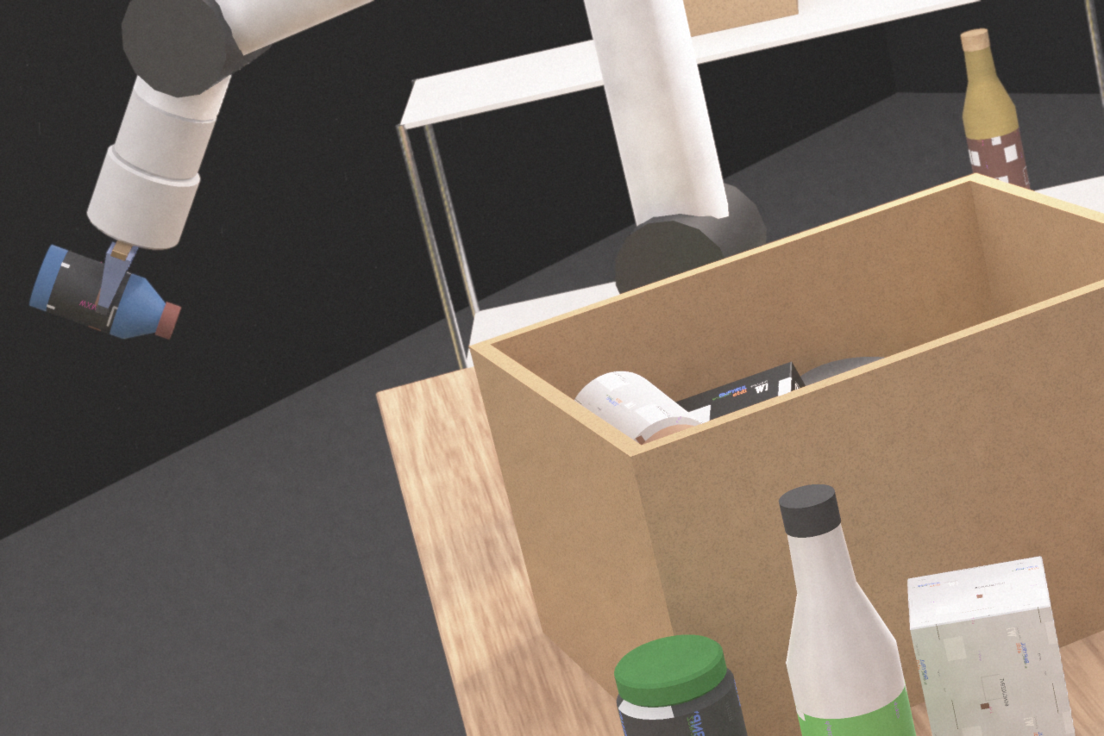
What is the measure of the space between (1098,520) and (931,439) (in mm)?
136

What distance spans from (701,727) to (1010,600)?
18.8cm

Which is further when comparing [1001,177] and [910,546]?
[1001,177]

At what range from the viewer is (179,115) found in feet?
7.15

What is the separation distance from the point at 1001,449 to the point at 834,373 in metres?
0.24

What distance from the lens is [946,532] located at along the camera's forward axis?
1.61 m

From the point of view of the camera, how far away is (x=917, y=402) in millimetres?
1581

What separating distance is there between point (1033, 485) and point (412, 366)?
3.48 meters

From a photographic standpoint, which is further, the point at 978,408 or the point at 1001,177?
the point at 1001,177

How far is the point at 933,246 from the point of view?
189.1 cm

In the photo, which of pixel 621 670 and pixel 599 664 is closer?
pixel 621 670

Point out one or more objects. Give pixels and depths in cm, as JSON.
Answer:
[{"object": "bottle", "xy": [837, 631], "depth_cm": 137.8}]

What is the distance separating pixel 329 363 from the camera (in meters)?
5.12

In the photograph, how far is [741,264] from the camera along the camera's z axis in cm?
184.1

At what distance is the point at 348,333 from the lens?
515.0 cm

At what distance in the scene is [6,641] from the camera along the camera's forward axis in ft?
13.76

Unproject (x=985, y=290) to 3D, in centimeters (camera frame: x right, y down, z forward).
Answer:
(31.6, -5.7, 191.4)

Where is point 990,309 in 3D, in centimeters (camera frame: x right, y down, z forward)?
(32.1, -4.3, 191.9)
